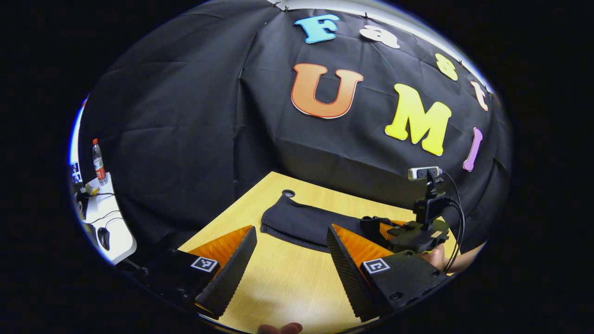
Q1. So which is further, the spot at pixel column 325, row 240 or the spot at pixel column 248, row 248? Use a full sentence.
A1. Between the spot at pixel column 325, row 240 and the spot at pixel column 248, row 248, the more distant from the lens is the spot at pixel column 325, row 240.

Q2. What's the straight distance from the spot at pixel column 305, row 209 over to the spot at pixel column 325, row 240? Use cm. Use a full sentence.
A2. The 3D distance between the spot at pixel column 305, row 209 and the spot at pixel column 325, row 240 comes to 14.3 cm.

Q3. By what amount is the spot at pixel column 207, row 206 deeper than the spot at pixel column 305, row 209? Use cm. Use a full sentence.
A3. How much farther the spot at pixel column 207, row 206 is than the spot at pixel column 305, row 209 from the camera: 26.0 cm.

